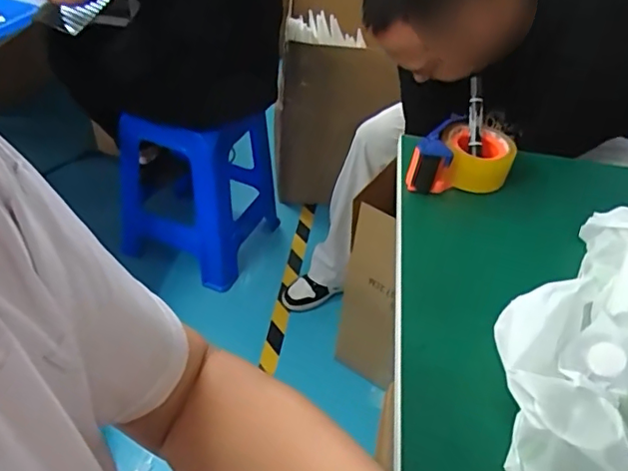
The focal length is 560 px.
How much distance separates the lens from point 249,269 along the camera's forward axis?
1.765 meters

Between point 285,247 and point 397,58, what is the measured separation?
3.404 ft

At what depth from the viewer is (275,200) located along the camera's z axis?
1.855 metres

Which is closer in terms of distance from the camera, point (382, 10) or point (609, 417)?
point (609, 417)

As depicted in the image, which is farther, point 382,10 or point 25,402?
point 382,10

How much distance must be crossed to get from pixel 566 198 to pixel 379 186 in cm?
41.6

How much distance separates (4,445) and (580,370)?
415mm

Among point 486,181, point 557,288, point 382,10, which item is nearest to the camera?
point 557,288

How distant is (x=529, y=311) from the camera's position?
0.503 meters

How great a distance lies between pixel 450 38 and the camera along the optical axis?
0.942 m

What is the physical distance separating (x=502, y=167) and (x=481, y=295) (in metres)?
0.173

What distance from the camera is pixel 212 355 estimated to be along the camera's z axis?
412 millimetres

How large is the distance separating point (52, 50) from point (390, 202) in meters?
1.026

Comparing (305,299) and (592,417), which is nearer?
(592,417)

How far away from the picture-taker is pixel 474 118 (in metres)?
0.735

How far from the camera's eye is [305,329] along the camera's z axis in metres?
1.580

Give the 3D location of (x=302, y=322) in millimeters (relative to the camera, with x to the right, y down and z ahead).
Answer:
(-34, 248, 1589)

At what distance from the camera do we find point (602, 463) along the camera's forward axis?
39.6 centimetres

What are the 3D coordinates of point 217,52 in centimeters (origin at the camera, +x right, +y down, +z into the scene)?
(-24.9, -47.0, 143.5)

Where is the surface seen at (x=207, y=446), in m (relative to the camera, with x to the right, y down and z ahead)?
(-0.073, 0.145, 0.383)

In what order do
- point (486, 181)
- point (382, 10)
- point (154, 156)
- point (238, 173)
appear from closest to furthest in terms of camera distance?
point (486, 181), point (382, 10), point (154, 156), point (238, 173)

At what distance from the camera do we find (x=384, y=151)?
4.398 feet

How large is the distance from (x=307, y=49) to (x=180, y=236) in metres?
0.679
